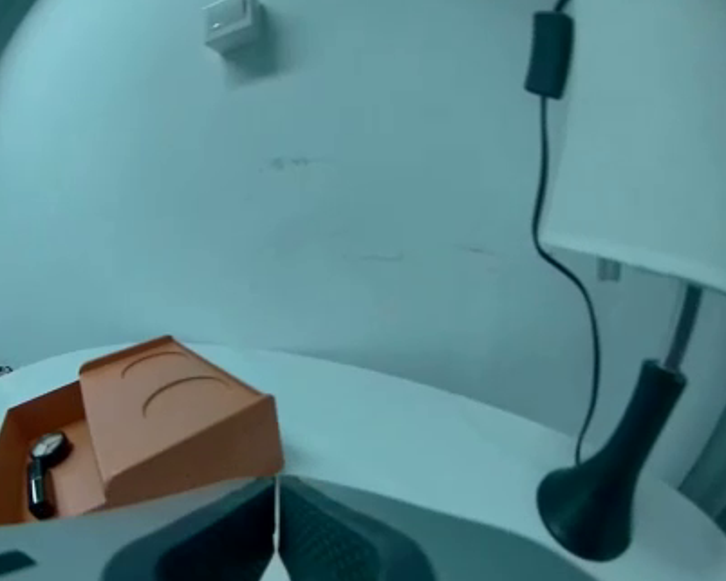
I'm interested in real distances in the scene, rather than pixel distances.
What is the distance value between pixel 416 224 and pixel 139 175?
53.3 centimetres

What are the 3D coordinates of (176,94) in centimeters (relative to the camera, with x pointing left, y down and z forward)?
(31.1, -38.6, 38.9)

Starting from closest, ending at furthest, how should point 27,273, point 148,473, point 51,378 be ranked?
point 148,473
point 51,378
point 27,273

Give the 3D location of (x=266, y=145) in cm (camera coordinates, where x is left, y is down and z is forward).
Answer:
(13.8, -23.4, 39.7)

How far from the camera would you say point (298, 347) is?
0.453m

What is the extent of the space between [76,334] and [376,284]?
3.068 feet

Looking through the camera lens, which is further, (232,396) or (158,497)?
(232,396)

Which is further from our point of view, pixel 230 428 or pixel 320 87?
pixel 320 87

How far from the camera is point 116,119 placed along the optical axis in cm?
40.7

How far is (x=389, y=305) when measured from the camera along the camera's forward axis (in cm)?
42.3

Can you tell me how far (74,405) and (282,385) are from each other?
11.35 inches

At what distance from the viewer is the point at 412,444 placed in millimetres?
256

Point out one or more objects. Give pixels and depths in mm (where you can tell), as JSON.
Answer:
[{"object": "box", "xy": [176, 406], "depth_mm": 180}, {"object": "small round compact", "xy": [49, 448], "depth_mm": 131}, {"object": "dark stick", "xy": [37, 491]}]

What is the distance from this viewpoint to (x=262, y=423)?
18.4 cm

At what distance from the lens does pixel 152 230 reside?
0.450m

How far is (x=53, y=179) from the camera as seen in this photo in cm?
45.7

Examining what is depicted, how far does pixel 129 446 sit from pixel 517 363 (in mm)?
495

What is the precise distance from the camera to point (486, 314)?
1.340 ft
